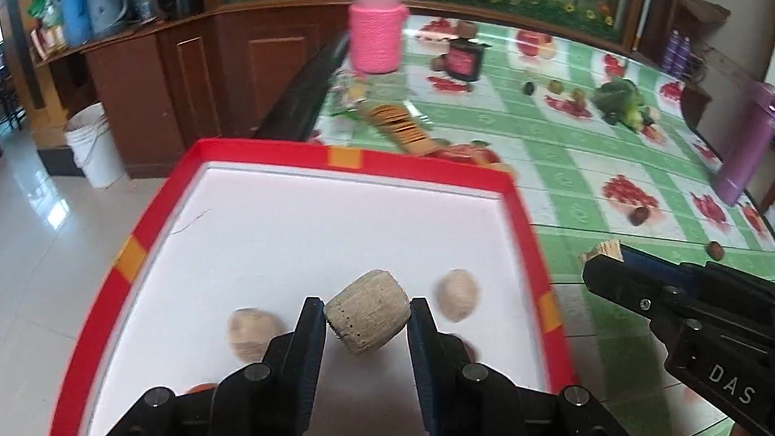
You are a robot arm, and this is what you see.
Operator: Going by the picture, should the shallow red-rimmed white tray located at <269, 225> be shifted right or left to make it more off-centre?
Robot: left
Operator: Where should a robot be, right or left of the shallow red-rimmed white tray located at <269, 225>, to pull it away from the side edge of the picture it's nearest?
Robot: right
